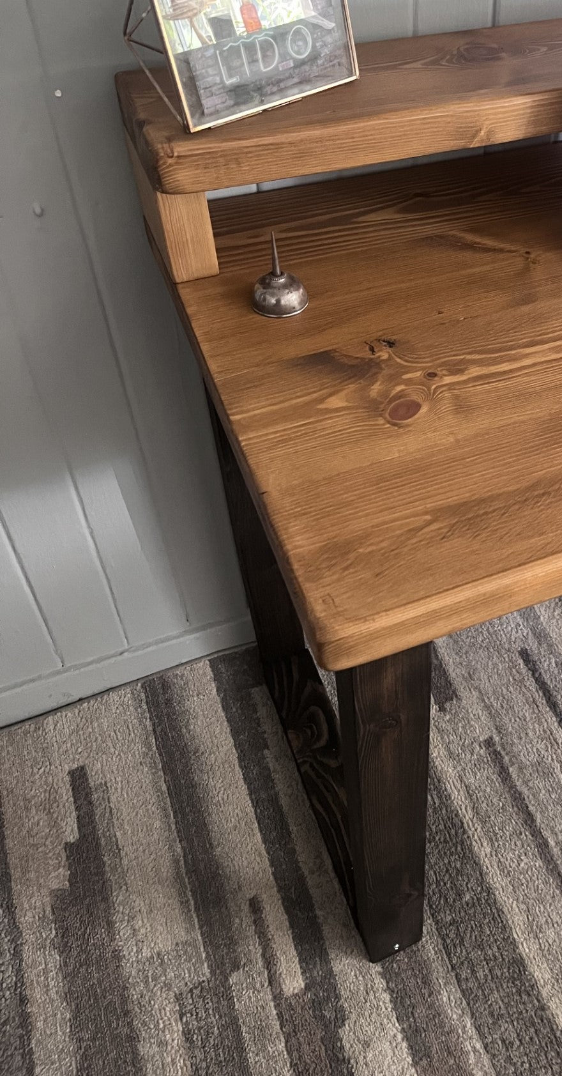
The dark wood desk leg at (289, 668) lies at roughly 1.70 m from the camera.
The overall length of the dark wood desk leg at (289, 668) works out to 0.80 m.
